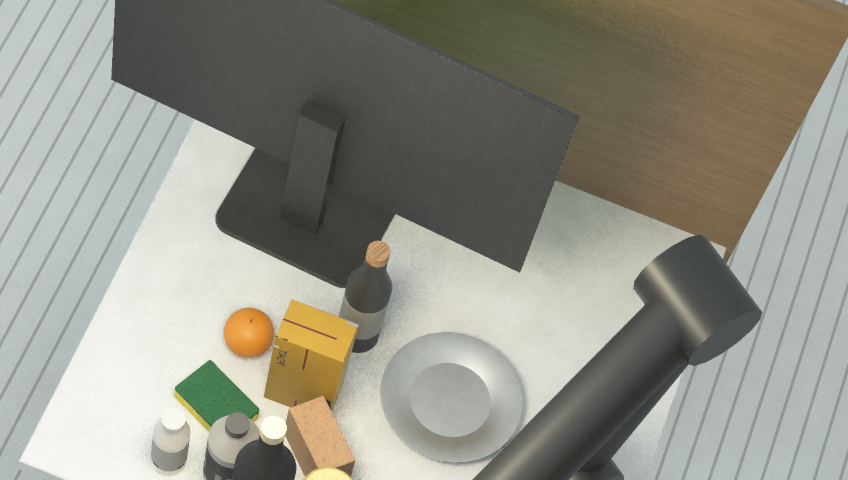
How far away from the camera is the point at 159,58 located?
303.8 centimetres

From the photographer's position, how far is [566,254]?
3.23m

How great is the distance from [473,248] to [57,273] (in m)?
1.05

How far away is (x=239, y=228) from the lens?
3165 mm

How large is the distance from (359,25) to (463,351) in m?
0.55

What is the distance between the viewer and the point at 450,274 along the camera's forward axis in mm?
3189

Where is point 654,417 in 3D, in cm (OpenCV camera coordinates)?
(31.5, 24.3, 312.5)

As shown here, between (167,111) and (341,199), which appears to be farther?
(167,111)

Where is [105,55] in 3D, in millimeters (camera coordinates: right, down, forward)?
(-572, -331, 4105)

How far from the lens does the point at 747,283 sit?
4065 mm

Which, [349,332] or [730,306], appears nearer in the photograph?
[730,306]

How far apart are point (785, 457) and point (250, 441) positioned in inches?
52.20

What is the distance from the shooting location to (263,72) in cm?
295.8

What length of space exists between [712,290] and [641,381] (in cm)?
13.3

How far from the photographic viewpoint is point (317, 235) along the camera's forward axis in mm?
3177

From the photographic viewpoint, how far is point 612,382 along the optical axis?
264.4cm

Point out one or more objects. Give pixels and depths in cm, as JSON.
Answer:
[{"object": "bottle", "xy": [227, 445], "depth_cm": 287.3}, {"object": "monitor", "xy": [346, 128], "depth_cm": 297.9}]

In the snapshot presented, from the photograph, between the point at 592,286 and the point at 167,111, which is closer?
the point at 592,286
